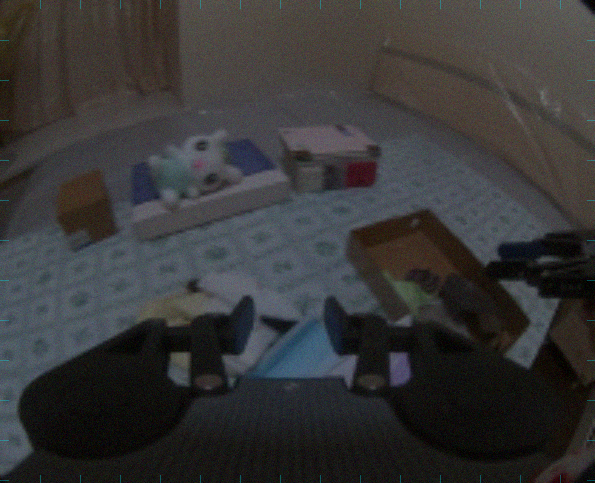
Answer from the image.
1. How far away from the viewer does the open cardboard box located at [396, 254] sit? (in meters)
0.528 metres
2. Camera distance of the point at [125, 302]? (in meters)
0.413 metres
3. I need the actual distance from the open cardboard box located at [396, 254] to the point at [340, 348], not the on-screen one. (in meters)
0.475 metres
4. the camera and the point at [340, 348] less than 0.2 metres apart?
yes
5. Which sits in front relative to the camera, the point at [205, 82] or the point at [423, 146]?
the point at [423, 146]
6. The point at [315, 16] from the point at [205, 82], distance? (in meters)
0.688 metres
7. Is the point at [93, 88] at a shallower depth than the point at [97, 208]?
no
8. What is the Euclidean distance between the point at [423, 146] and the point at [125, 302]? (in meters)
1.099 metres
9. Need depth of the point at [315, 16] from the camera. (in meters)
1.128 metres
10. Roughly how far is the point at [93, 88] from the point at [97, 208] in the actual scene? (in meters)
1.570 metres
